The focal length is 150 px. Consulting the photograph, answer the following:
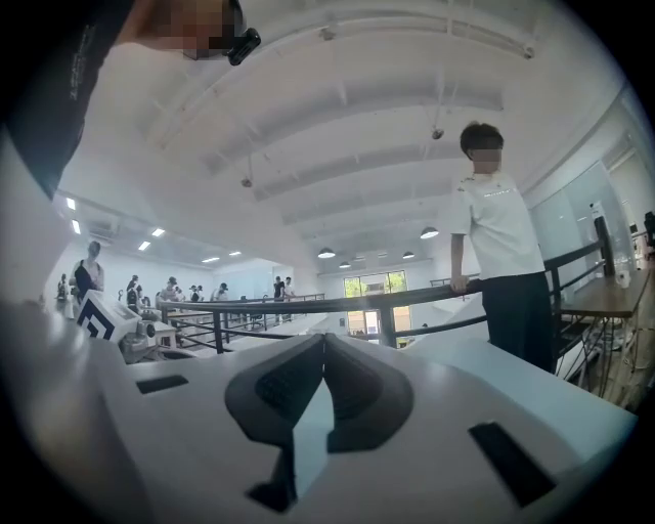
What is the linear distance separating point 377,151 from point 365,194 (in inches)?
59.78

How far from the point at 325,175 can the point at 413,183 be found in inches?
97.73

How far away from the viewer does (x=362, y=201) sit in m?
4.551

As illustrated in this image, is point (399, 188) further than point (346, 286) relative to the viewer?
No

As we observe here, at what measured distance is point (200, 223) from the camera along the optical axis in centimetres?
270.5

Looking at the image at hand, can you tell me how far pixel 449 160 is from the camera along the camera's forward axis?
2.789m

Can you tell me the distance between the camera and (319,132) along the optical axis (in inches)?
93.77

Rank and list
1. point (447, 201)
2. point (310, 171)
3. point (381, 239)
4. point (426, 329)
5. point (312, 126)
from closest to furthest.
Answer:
1. point (426, 329)
2. point (312, 126)
3. point (310, 171)
4. point (447, 201)
5. point (381, 239)

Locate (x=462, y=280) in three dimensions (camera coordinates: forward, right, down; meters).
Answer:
(0.699, 0.752, 0.113)

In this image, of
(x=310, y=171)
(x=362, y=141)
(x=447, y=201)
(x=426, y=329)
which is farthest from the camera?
(x=447, y=201)

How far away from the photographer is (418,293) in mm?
789

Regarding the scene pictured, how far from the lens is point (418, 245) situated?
6.358 meters

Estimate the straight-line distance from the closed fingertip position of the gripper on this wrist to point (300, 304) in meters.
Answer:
0.936

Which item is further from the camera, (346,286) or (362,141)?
(346,286)

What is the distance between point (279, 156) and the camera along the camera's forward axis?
9.275 ft

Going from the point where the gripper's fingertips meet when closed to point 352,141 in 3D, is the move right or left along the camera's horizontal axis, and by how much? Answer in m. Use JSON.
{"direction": "right", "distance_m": 0.503}

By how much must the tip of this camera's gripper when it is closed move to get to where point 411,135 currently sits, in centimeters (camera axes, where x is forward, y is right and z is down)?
(226.2, 170.4, -258.6)

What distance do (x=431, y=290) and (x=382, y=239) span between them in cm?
578.0

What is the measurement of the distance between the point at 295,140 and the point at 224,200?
218.5 centimetres

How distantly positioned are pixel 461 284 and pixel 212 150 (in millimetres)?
4099

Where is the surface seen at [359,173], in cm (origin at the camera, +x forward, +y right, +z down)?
(349.9, 79.3, -218.0)

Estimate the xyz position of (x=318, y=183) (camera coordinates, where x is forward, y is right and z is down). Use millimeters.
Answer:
(3811, -241, -2038)

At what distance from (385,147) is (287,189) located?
2.601 m

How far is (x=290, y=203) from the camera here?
4536mm

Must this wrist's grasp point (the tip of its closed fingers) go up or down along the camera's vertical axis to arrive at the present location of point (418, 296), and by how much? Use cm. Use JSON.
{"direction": "down", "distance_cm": 14.7}

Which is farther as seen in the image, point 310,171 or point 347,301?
point 310,171

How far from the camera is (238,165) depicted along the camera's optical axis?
108.02 inches
